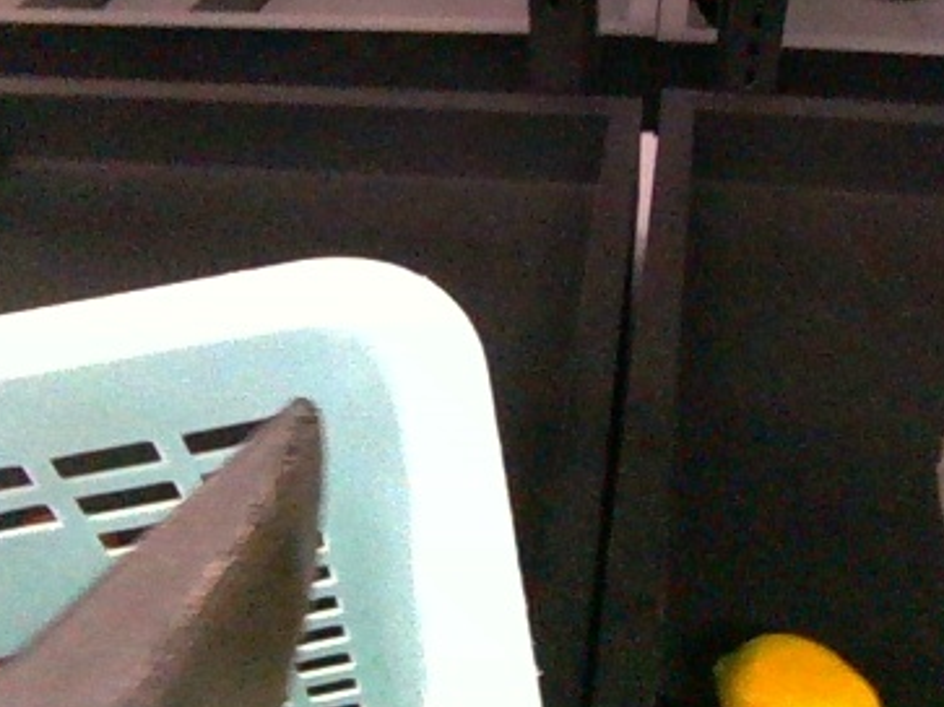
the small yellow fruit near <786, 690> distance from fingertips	438 mm
